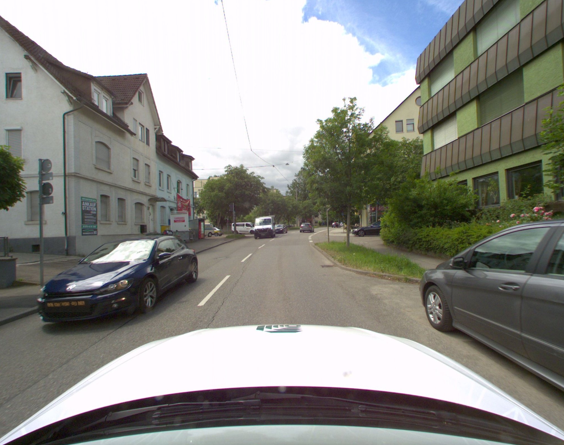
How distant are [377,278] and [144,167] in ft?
63.4

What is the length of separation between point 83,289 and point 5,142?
4.88 meters

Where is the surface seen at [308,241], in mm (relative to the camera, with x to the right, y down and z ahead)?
(2145, 1520, 21910)

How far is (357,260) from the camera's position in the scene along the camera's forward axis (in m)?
9.13

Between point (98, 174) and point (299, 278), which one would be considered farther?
point (98, 174)

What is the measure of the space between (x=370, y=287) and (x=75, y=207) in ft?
46.9

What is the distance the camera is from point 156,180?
22.4 metres

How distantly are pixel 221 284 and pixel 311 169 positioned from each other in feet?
27.8

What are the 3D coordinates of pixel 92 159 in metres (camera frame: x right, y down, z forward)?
(-10.39, -3.42, 14.60)

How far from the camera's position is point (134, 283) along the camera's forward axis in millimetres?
4921

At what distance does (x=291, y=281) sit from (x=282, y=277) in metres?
0.73

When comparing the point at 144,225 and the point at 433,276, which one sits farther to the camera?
the point at 144,225

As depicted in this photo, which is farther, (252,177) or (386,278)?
(252,177)

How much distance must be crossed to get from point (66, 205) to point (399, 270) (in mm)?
15073

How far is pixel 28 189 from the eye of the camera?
6.94 metres

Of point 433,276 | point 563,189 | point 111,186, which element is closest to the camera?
point 433,276

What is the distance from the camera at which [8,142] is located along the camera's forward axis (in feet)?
20.8

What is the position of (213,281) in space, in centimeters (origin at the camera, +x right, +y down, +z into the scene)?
(-184, 155, 719)

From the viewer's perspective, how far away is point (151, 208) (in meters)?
21.8

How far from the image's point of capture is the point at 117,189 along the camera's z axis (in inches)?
660

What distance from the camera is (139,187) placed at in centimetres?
1960

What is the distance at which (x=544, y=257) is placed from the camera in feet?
8.13

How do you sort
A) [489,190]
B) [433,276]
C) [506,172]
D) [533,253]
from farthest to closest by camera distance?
[489,190] > [506,172] > [433,276] > [533,253]
